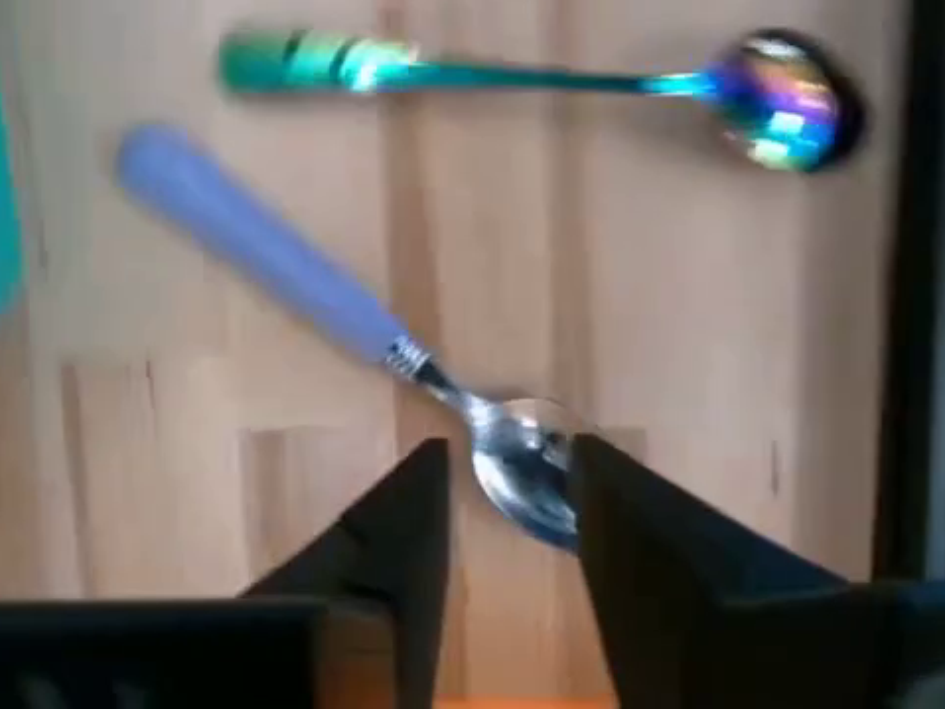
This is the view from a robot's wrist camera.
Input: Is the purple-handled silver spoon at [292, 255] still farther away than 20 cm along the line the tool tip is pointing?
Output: nope
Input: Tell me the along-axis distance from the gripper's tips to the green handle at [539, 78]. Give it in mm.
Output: About 80 mm.
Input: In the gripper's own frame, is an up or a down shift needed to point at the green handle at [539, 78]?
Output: For pointing at the green handle at [539, 78], the required vertical shift in the end effector's frame is up.
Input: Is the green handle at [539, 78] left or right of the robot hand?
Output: Going by the photo, right.
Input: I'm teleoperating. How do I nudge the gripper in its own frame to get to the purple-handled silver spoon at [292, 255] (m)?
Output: It's 0.05 m to the left, 0.02 m up and 0.07 m forward in the gripper's frame.
